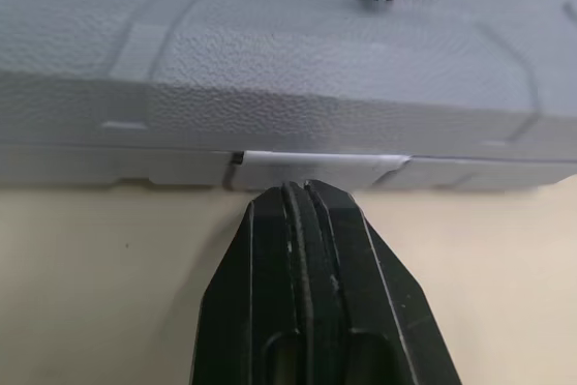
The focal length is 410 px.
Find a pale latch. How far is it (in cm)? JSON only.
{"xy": [309, 168], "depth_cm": 9.5}
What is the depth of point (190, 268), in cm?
9.8
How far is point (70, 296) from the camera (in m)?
0.088
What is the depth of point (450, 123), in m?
0.091
